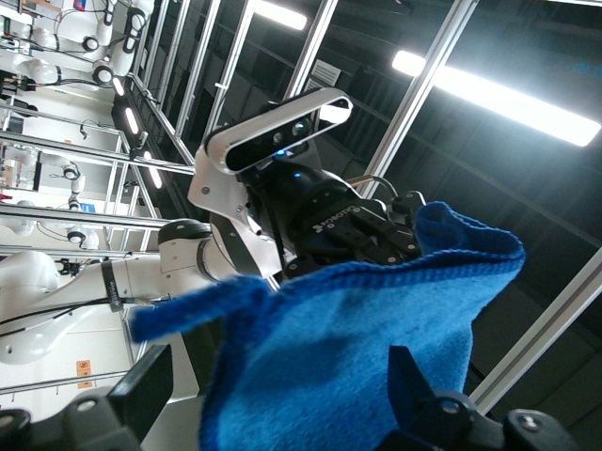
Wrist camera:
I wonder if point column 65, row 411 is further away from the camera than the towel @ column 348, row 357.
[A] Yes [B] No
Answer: B
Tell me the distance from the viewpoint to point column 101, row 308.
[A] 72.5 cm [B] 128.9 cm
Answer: A
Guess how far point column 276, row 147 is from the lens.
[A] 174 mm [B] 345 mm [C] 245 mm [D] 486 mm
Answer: C
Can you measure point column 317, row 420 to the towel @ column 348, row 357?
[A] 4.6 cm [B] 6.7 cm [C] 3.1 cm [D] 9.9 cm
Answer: C
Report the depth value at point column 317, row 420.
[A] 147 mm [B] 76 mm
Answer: A
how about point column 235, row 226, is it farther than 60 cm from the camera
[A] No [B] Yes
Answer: A
